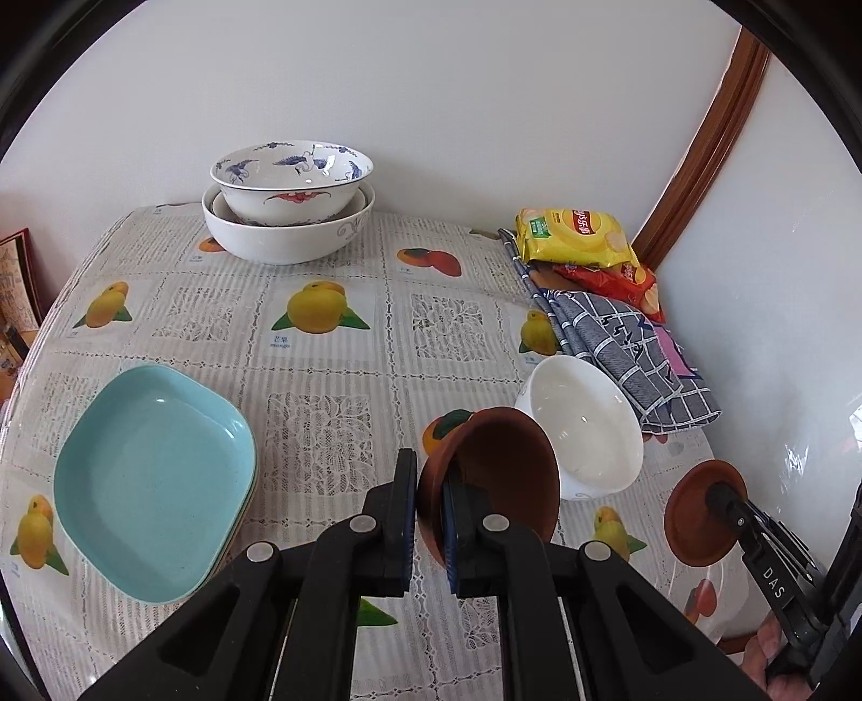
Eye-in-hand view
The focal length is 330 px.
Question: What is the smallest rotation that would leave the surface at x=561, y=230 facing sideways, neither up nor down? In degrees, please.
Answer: 64 degrees

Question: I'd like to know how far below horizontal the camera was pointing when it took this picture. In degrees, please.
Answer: 46 degrees

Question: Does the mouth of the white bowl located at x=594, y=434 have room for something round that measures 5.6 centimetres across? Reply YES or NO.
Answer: YES

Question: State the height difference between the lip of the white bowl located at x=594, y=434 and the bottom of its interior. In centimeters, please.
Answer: 5.6 centimetres

